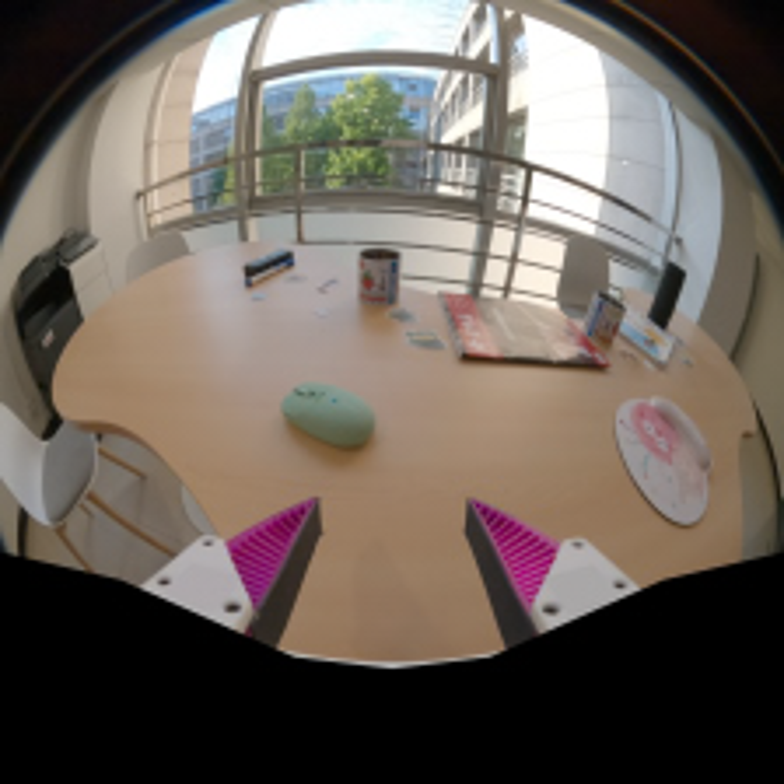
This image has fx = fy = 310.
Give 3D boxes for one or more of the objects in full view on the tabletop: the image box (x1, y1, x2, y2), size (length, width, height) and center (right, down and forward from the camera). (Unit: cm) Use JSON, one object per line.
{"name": "green computer mouse", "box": [280, 382, 374, 448], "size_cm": [9.4, 4.5, 3.4], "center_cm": [-6.4, 2.5, 29.6]}

